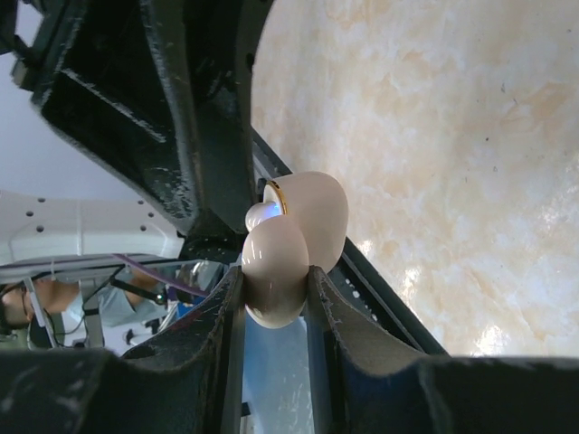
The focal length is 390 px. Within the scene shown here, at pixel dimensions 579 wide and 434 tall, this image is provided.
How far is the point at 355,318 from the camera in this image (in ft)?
0.309

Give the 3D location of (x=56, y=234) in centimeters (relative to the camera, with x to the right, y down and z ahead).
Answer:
(-24.0, 1.8, 40.1)

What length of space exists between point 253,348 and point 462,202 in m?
0.604

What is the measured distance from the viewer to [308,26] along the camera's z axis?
1.458 feet

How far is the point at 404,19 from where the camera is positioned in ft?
0.967

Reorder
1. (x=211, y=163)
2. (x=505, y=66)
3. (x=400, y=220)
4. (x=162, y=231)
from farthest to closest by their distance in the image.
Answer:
(x=162, y=231) > (x=400, y=220) > (x=505, y=66) > (x=211, y=163)

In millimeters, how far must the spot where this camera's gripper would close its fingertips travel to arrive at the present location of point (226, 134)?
67

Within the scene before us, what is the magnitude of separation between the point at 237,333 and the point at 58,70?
0.119 metres

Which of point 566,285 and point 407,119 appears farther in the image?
point 407,119

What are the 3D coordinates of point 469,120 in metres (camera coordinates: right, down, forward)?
(0.114, -0.061, 0.247)

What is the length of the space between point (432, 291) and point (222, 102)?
20.8 centimetres

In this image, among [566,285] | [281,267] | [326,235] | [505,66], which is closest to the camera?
[281,267]

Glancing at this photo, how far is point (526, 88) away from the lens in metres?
0.210

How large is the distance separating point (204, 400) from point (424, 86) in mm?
272

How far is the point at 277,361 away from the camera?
2.082 ft

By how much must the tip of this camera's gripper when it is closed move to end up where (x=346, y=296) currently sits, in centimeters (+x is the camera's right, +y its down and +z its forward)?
(6.4, 6.1, 26.0)

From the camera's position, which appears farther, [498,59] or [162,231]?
[162,231]

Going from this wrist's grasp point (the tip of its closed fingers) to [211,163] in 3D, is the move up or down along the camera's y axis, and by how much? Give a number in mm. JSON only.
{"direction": "up", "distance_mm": 46}

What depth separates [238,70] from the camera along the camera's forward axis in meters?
0.175

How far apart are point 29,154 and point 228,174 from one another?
2.192 feet

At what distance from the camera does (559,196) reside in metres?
0.198

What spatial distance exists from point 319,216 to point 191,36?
0.357 ft

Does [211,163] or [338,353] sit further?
[211,163]

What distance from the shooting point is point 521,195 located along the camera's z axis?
21.7 centimetres

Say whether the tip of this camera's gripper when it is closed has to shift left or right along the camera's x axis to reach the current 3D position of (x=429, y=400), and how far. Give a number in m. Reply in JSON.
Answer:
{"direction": "right", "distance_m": 0.017}

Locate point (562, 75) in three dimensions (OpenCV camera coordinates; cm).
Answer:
(13.5, -7.0, 19.2)

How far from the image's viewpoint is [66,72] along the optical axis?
0.148 m
